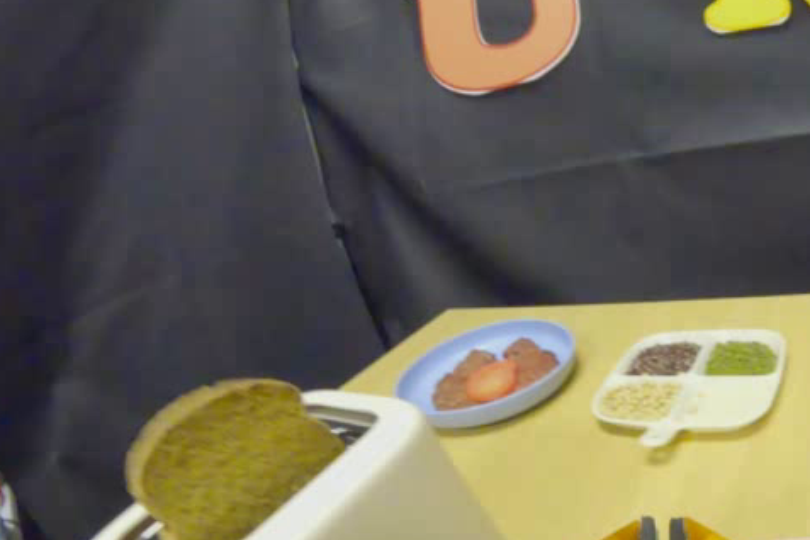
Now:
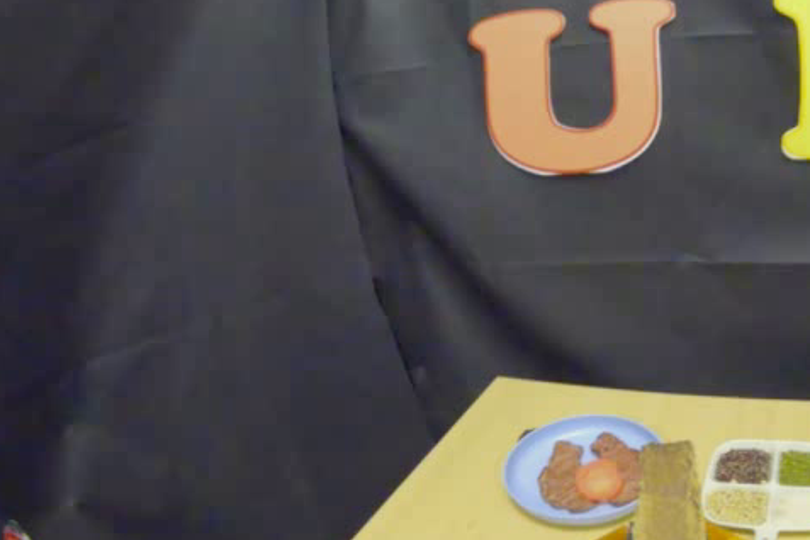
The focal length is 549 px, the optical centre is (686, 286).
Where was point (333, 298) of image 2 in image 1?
[299, 245]
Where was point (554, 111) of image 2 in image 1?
[482, 32]
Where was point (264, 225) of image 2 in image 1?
[230, 176]
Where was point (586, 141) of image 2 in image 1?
[514, 53]
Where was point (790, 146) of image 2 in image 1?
[714, 21]
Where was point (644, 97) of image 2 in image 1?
[562, 2]
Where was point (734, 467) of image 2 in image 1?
[651, 361]
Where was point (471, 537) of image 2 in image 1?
hidden
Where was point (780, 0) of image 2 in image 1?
out of view
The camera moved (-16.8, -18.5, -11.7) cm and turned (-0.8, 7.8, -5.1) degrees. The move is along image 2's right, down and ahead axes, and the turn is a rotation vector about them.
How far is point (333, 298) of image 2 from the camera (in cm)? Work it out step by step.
In image 1: (299, 245)
Lens distortion: too large to triangulate
Estimated depth ≈ 81.4 cm
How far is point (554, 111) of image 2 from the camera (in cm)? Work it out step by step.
In image 1: (482, 32)
Lens distortion: too large to triangulate
Estimated depth ≈ 79.4 cm
